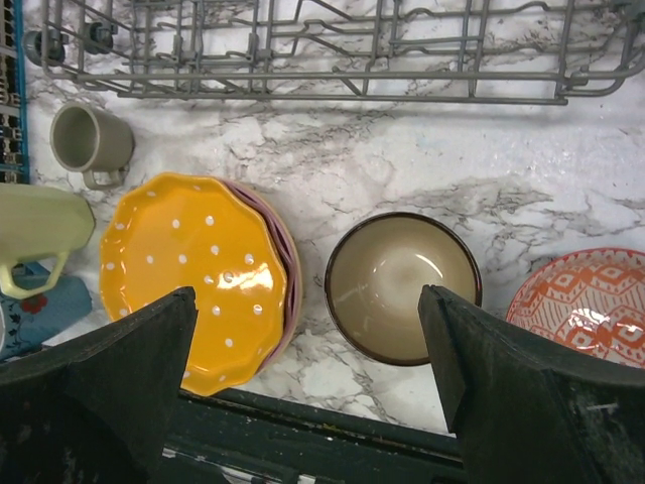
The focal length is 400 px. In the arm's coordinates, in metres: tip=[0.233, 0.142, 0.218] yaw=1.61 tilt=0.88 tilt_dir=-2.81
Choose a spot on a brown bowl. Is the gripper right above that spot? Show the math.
Brown bowl: at (397, 252)
Where the gripper would land: (399, 258)
Offset right in the image: about -0.002 m
Offset up in the image: about 0.005 m
Image right, in the arm's axes = (cos(yaw), sin(yaw)) = (cos(1.61), sin(1.61)) = (-0.039, 0.999)
Image up, in the arm's axes = (-sin(yaw), cos(yaw)) = (-0.999, -0.039)
Move = offset right * image right + offset up * image up = -0.002 * (-0.039, 0.999) + 0.005 * (-0.999, -0.039) = (-0.005, -0.002) m
Goal = tip + move = (0.233, 0.142) + (-0.005, -0.002) = (0.228, 0.140) m
Distance to move = sqrt((-0.005)^2 + (-0.002)^2) = 0.005 m
Lined up (within 0.02 m)? 0.005 < 0.02, so yes
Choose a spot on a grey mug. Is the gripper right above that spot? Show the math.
Grey mug: at (82, 136)
Where the gripper would land: (399, 258)
Offset right in the image: about -0.330 m
Offset up in the image: about 0.130 m
Image right, in the arm's axes = (cos(yaw), sin(yaw)) = (cos(1.61), sin(1.61)) = (-0.039, 0.999)
Image up, in the arm's axes = (-sin(yaw), cos(yaw)) = (-0.999, -0.039)
Move = offset right * image right + offset up * image up = -0.330 * (-0.039, 0.999) + 0.130 * (-0.999, -0.039) = (-0.117, -0.335) m
Goal = tip + move = (0.233, 0.142) + (-0.117, -0.335) = (0.116, -0.193) m
Distance to move = sqrt((-0.117)^2 + (-0.335)^2) = 0.355 m
Lined up (within 0.02 m)? 0.355 >= 0.02, so no
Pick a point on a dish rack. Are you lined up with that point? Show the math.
Dish rack: at (441, 50)
Where the gripper would land: (399, 258)
Offset right in the image: about 0.038 m
Offset up in the image: about 0.166 m
Image right, in the arm's axes = (cos(yaw), sin(yaw)) = (cos(1.61), sin(1.61)) = (-0.039, 0.999)
Image up, in the arm's axes = (-sin(yaw), cos(yaw)) = (-0.999, -0.039)
Move = offset right * image right + offset up * image up = 0.038 * (-0.039, 0.999) + 0.166 * (-0.999, -0.039) = (-0.167, 0.031) m
Goal = tip + move = (0.233, 0.142) + (-0.167, 0.031) = (0.066, 0.173) m
Distance to move = sqrt((-0.167)^2 + 0.031^2) = 0.170 m
Lined up (within 0.02 m)? 0.170 >= 0.02, so no
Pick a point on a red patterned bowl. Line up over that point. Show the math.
Red patterned bowl: at (583, 301)
Where the gripper would land: (399, 258)
Offset right in the image: about 0.137 m
Offset up in the image: about -0.032 m
Image right, in the arm's axes = (cos(yaw), sin(yaw)) = (cos(1.61), sin(1.61)) = (-0.039, 0.999)
Image up, in the arm's axes = (-sin(yaw), cos(yaw)) = (-0.999, -0.039)
Move = offset right * image right + offset up * image up = 0.137 * (-0.039, 0.999) + (-0.032) * (-0.999, -0.039) = (0.027, 0.138) m
Goal = tip + move = (0.233, 0.142) + (0.027, 0.138) = (0.260, 0.280) m
Distance to move = sqrt(0.027^2 + 0.138^2) = 0.141 m
Lined up already (within 0.02 m)? 0.141 >= 0.02, so no
